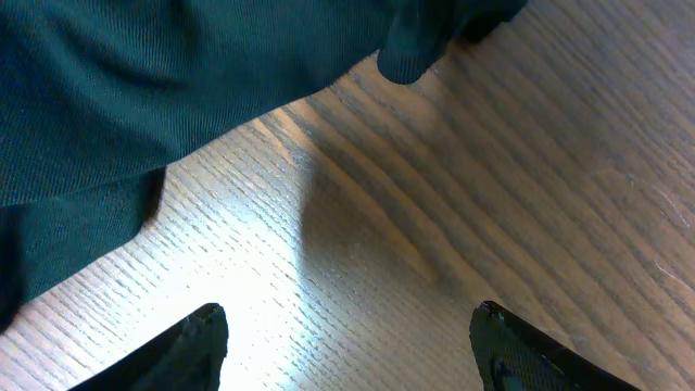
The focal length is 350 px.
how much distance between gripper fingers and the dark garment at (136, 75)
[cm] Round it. 11 centimetres
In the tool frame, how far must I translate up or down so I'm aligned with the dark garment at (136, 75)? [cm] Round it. 6 centimetres up
